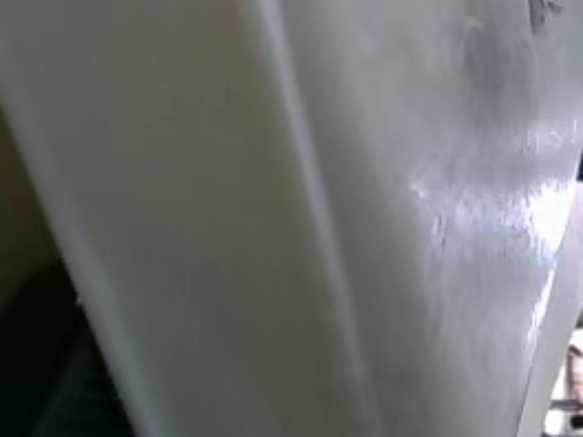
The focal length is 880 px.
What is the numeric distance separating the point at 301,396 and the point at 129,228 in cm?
1.8

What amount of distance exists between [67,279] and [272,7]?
0.035 meters

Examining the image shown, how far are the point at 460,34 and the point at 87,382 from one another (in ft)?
0.166

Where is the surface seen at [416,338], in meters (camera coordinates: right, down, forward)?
(0.010, 0.009, 0.066)

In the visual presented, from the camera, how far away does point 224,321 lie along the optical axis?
0.065 m

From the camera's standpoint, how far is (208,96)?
0.197ft

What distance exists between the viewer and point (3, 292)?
0.084 metres

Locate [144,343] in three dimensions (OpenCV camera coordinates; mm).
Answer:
(-11, 9, 68)

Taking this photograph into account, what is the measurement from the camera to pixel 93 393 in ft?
0.241

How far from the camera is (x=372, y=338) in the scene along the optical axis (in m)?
0.064

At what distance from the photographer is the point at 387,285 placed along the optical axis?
64 mm

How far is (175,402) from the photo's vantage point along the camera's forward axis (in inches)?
2.75

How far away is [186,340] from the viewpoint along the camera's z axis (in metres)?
0.067
